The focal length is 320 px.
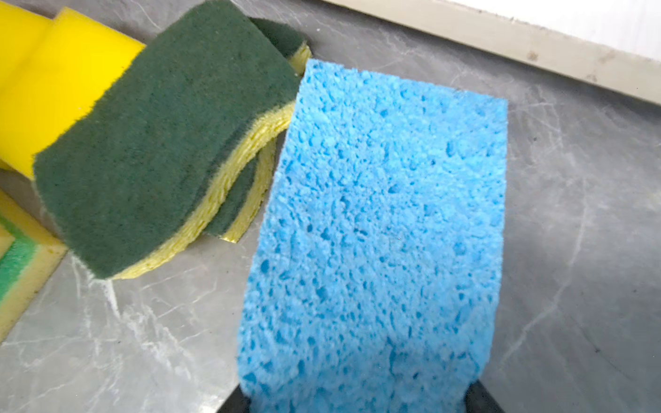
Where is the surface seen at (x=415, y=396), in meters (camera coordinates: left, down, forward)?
(-0.023, 0.048, 0.083)

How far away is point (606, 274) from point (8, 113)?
0.31m

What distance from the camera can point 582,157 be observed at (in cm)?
14.8

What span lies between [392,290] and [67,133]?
15.5 centimetres

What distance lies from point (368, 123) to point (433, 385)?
79 millimetres

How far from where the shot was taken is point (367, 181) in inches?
4.06

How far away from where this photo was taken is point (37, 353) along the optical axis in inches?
7.22

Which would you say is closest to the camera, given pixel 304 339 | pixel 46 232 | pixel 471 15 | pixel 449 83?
pixel 304 339

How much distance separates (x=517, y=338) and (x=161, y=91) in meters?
0.19

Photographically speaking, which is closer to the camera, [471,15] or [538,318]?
[471,15]

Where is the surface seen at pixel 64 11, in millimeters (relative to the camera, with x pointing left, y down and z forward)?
(152, -105, 202)

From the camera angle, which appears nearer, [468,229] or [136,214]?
[468,229]

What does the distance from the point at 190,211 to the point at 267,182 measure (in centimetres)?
4.9

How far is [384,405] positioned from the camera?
0.08 metres

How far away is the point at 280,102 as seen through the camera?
137 millimetres

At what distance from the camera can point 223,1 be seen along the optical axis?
0.508 feet

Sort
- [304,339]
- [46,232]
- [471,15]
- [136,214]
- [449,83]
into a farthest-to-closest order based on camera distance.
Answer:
1. [46,232]
2. [449,83]
3. [136,214]
4. [471,15]
5. [304,339]

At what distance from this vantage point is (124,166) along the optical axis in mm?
140

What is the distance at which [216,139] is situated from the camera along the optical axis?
5.30 inches

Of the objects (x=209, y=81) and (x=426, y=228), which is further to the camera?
(x=209, y=81)

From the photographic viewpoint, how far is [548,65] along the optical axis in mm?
111

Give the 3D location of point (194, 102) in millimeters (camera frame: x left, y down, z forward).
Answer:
(56, -41, 140)

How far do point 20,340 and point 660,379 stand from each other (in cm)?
31.2
